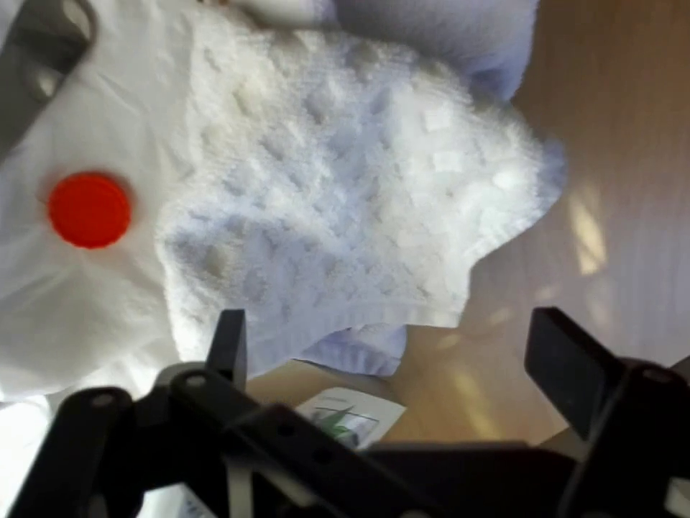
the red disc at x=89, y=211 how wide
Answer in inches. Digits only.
1.3
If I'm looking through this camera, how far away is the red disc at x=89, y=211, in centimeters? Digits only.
22.5
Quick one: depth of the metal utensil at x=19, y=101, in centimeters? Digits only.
20.1
